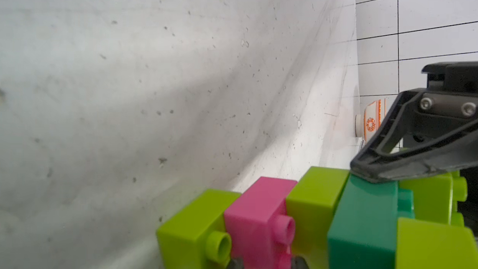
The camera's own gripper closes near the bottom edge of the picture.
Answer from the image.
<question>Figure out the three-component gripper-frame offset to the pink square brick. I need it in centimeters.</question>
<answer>The hand-frame displacement from the fingertips to the pink square brick is 0.2cm to the right, 1.8cm up and 0.2cm forward.</answer>
